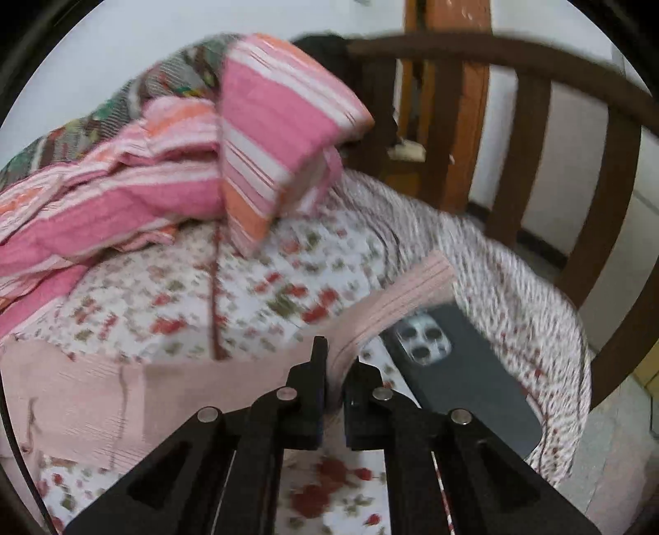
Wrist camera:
How far back from the lens is pixel (528, 295)? No need to be exact. Answer: Roughly 189 millimetres.
Is pixel (134, 197) at less than 500 millimetres from the camera? Answer yes or no. Answer: Yes.
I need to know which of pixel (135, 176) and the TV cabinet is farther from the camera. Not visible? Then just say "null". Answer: null
